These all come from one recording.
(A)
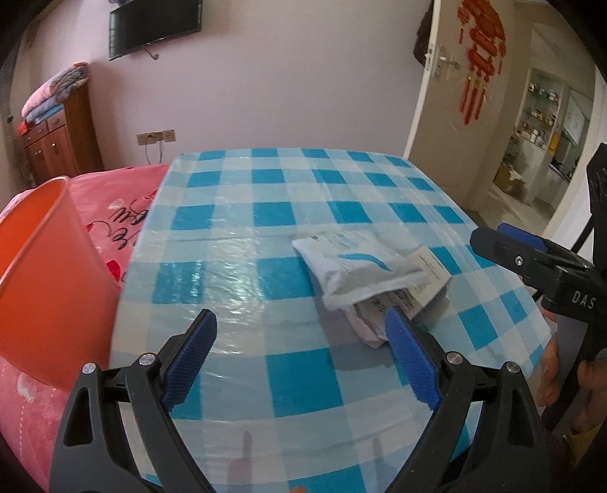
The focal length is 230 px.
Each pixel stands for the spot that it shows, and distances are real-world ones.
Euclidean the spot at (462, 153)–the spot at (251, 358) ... 64 in
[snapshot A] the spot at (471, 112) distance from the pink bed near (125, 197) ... 67 in
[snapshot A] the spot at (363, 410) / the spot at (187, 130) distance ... 68 in
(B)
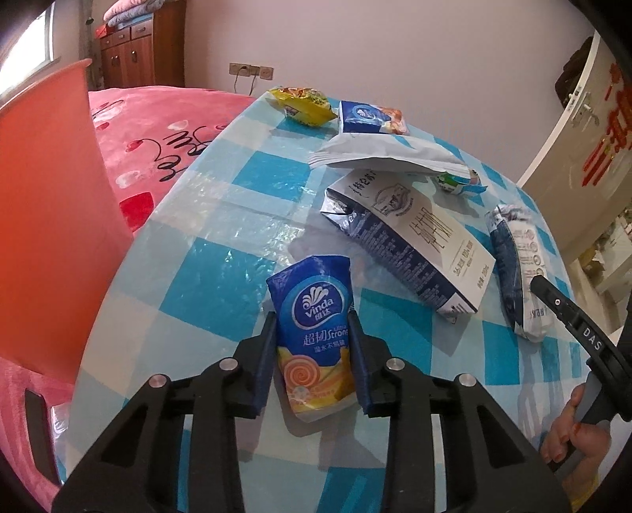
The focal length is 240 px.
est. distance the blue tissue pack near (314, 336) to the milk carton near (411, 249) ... 3 in
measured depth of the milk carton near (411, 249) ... 5 in
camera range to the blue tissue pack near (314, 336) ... 4 in
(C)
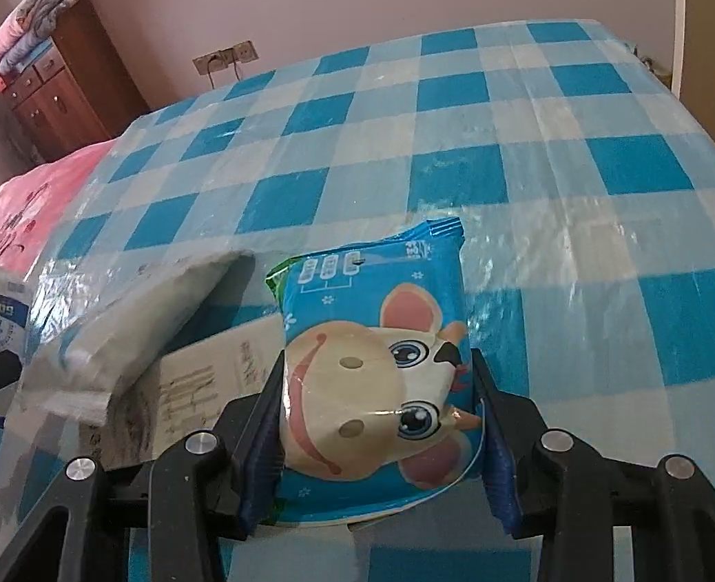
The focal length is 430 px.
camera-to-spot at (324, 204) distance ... 10 in
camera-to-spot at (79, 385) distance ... 6 in
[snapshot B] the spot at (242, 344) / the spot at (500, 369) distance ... 8 in
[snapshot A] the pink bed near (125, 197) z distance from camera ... 20 in
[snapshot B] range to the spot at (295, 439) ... 4 in
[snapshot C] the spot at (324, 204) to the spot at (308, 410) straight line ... 7 in
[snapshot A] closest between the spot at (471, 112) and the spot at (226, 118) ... the spot at (471, 112)
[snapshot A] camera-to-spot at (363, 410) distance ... 6 in
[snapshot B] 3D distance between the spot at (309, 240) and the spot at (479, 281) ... 5 in
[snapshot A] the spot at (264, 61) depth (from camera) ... 41 in
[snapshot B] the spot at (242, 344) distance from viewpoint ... 4 in
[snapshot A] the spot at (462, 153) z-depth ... 45 in
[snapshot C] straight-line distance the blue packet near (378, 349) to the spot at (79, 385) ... 5 in
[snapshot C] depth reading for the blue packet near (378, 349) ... 4 in
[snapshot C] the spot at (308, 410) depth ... 4 in
